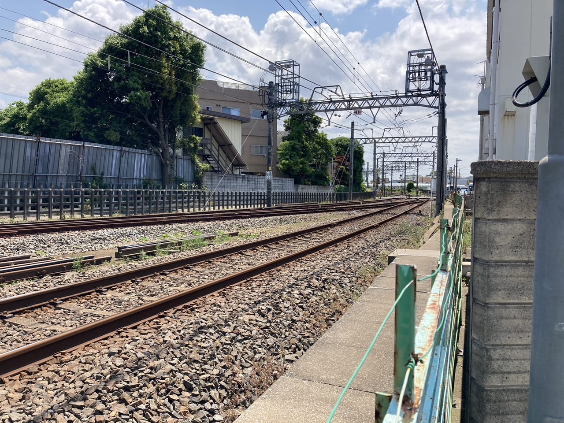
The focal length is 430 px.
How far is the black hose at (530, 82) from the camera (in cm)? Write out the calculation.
Edge pixels: (512, 102), (550, 75)
Actual size ≈ 30.3 cm
Size in pixels = √((550 - 512)² + (102 - 75)²) = 47 px
Depth = focal length × actual size / size in pixels = 430 × 30.3 / 47 = 277.2 cm
